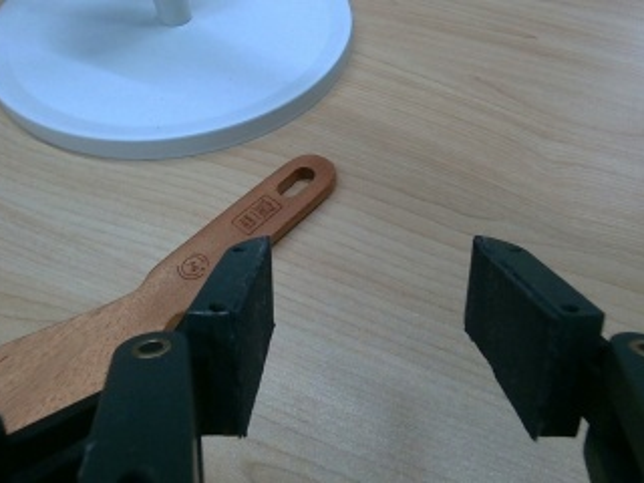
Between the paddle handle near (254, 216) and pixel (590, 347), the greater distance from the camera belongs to the paddle handle near (254, 216).
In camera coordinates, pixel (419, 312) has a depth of 0.166 m.
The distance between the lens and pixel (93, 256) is 0.180 m.
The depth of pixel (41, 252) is 0.181 m.
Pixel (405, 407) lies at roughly 0.147 m from the camera.
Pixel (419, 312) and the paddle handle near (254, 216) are 0.076 m apart.
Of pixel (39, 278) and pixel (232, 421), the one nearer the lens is pixel (232, 421).
